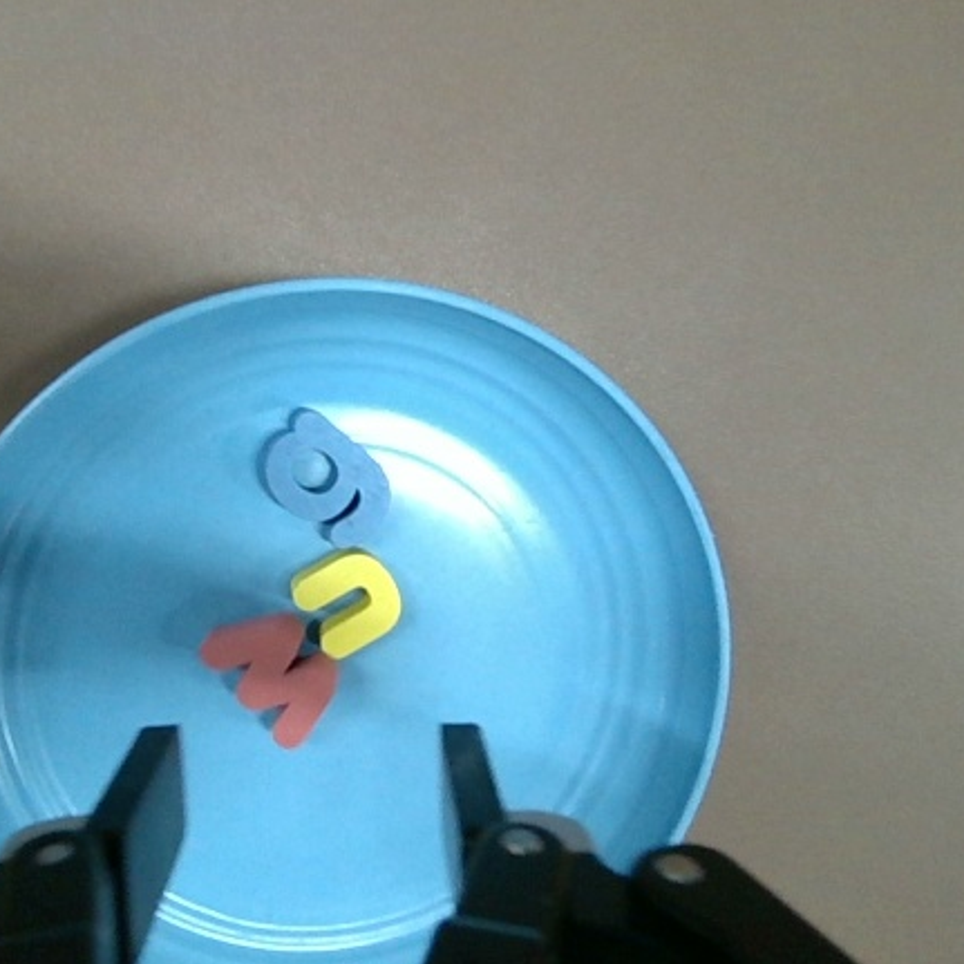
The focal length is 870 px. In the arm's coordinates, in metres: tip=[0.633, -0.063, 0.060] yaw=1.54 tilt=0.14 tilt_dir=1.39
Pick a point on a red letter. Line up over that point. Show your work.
Red letter: pixel (271, 674)
Where the gripper would land: (292, 660)
Offset right in the image ≈ -0.005 m
Offset up in the image ≈ -0.004 m
Image right, in the arm's axes = (cos(yaw), sin(yaw)) = (cos(1.54), sin(1.54)) = (0.031, 1.000)
Image up, in the arm's axes = (-sin(yaw), cos(yaw)) = (-1.000, 0.031)
Move = offset right × image right + offset up × image up = -0.005 × (0.031, 1.000) + (-0.004) × (-1.000, 0.031) = (0.004, -0.005) m
Target = tip + move = (0.633, -0.063) + (0.004, -0.005) = (0.637, -0.068) m
Distance to move = √(0.004² + (-0.005)²) = 0.006 m
Lined up already (within 0.02 m)? 0.006 < 0.02, so yes
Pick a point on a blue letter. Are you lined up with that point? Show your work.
Blue letter: pixel (325, 475)
Where the gripper would land: (292, 660)
Offset right in the image ≈ 0.010 m
Offset up in the image ≈ 0.045 m
Image right, in the arm's axes = (cos(yaw), sin(yaw)) = (cos(1.54), sin(1.54)) = (0.031, 1.000)
Image up, in the arm's axes = (-sin(yaw), cos(yaw)) = (-1.000, 0.031)
Move = offset right × image right + offset up × image up = 0.010 × (0.031, 1.000) + 0.045 × (-1.000, 0.031) = (-0.045, 0.011) m
Target = tip + move = (0.633, -0.063) + (-0.045, 0.011) = (0.588, -0.052) m
Distance to move = √((-0.045)² + 0.011²) = 0.046 m
Lined up (within 0.02 m)? 0.046 ≥ 0.02, so no
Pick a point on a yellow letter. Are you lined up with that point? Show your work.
Yellow letter: pixel (381, 602)
Where the gripper would land: (292, 660)
Offset right in the image ≈ 0.022 m
Offset up in the image ≈ 0.014 m
Image right, in the arm's axes = (cos(yaw), sin(yaw)) = (cos(1.54), sin(1.54)) = (0.031, 1.000)
Image up, in the arm's axes = (-sin(yaw), cos(yaw)) = (-1.000, 0.031)
Move = offset right × image right + offset up × image up = 0.022 × (0.031, 1.000) + 0.014 × (-1.000, 0.031) = (-0.013, 0.022) m
Target = tip + move = (0.633, -0.063) + (-0.013, 0.022) = (0.620, -0.041) m
Distance to move = √((-0.013)² + 0.022²) = 0.026 m
Lined up (within 0.02 m)? 0.026 ≥ 0.02, so no
